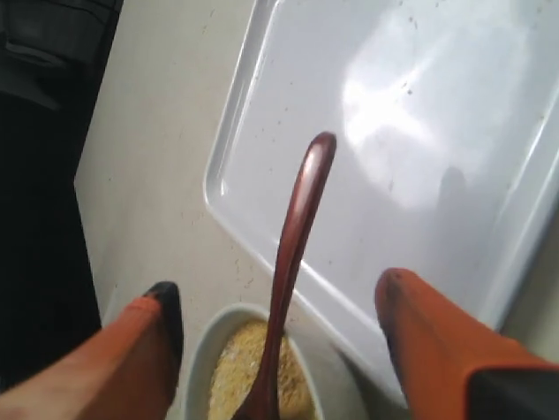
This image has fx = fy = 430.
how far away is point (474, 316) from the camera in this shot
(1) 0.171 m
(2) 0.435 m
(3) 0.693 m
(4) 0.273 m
(1) 0.171 m
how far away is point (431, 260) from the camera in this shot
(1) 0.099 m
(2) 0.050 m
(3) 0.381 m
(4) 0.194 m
(4) 0.194 m
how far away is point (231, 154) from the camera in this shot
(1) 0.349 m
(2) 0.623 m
(1) 0.349 m
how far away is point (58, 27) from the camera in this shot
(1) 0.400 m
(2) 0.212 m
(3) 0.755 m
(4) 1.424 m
(4) 1.424 m
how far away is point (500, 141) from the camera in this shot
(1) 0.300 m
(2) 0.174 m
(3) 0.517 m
(2) 0.174 m
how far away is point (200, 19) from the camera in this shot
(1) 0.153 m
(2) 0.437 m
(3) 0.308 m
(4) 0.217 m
(2) 0.437 m
